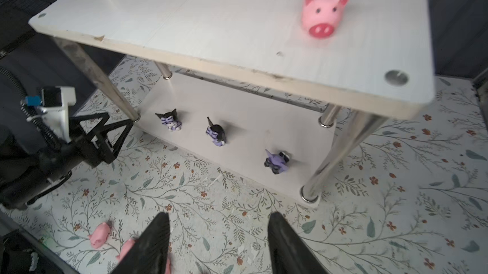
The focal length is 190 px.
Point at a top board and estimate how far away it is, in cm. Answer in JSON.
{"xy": [211, 17], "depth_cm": 21.1}
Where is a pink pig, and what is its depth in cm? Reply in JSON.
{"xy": [326, 1], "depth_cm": 14.4}
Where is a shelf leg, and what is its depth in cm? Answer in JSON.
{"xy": [365, 123], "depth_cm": 14.8}
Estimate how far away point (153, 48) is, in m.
0.198
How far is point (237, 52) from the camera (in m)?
0.170
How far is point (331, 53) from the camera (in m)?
0.147
